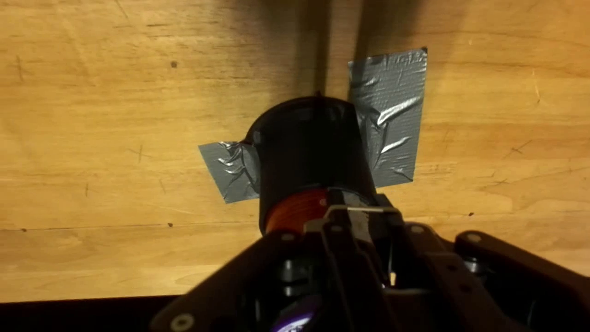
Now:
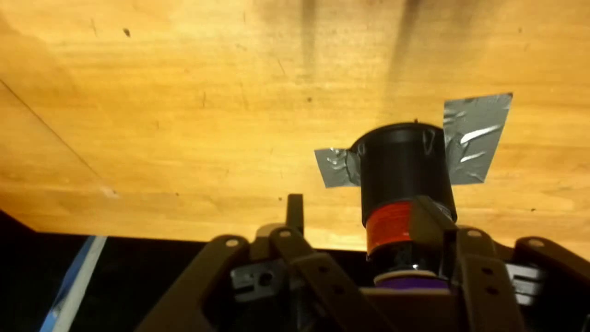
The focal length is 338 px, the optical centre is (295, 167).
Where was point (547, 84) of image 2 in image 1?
[463, 32]
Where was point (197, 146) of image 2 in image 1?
[33, 149]
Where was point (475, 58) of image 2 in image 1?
out of view
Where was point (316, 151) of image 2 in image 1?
[201, 147]
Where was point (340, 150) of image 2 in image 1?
[232, 144]
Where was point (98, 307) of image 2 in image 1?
out of view
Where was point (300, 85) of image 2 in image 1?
[156, 42]
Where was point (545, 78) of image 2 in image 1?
[460, 23]
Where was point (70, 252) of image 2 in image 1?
out of view
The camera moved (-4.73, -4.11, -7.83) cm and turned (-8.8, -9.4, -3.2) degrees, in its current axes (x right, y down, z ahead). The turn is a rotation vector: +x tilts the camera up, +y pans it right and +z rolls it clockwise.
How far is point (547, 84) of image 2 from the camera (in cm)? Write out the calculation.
Same point in image 1: (463, 32)
Lens distortion: small
Without the rotation = (463, 32) rotated by (8.8, 9.4, 3.2) degrees = (568, -39)
Disparity in y = -39 − 84 = -123 px
Pixels from centre = -39 − 167 = -206 px
Depth = (focal length × move down − pixels from centre × move ahead) / disparity = (338 × (-4.11) − (-206) × (-7.83)) / (-123) = (-1389.18 − 1612.98) / (-123) = -3002.16 / (-123) = 24.4 cm
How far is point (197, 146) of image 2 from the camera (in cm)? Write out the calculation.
Same point in image 1: (33, 149)
Lens distortion: small
Without the rotation = (33, 149) rotated by (8.8, 9.4, 3.2) degrees = (111, 89)
Disparity in x = 111 − 197 = -86 px
Pixels from centre = 111 − 295 = -184 px
Depth = (focal length × move right − pixels from centre × move ahead) / disparity = (338 × (-4.73) − (-184) × (-7.83)) / (-86) = (-1598.74 − 1440.72) / (-86) = -3039.46 / (-86) = 35.3 cm
